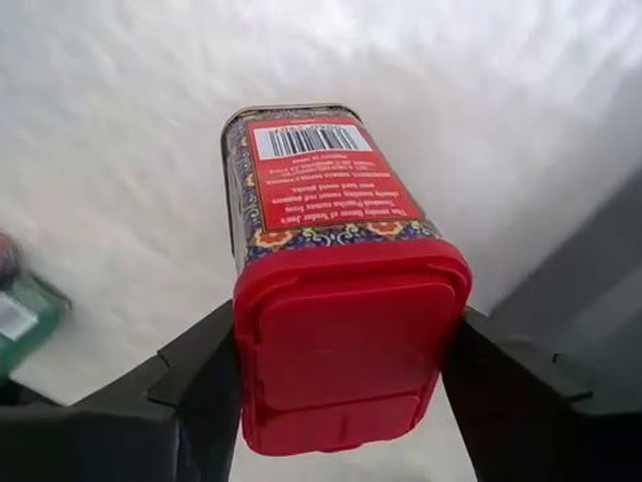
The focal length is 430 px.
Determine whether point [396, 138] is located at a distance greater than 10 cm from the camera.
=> Yes
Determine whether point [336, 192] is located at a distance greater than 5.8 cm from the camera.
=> Yes
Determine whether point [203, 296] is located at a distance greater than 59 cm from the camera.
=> No
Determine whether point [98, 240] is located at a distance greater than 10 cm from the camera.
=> Yes
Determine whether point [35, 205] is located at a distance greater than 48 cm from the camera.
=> No
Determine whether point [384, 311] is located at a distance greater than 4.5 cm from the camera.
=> Yes
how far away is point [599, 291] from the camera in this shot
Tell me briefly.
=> Somewhere near 24.9 cm.
